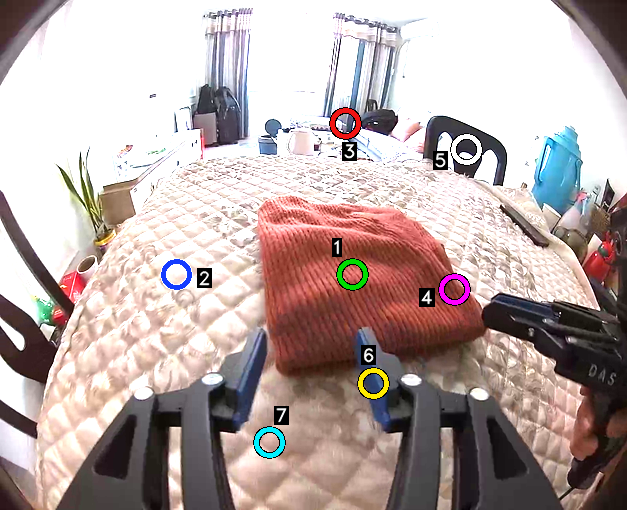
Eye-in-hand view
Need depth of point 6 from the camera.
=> 3.2 inches
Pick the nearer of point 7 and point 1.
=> Point 7
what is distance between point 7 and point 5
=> 32.1 inches
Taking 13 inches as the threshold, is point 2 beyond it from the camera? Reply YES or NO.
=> NO
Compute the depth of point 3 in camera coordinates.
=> 135.6 inches
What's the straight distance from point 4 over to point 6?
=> 4.8 inches
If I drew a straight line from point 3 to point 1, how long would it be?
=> 162.0 inches
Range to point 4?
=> 6.4 inches
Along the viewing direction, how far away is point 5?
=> 21.8 inches
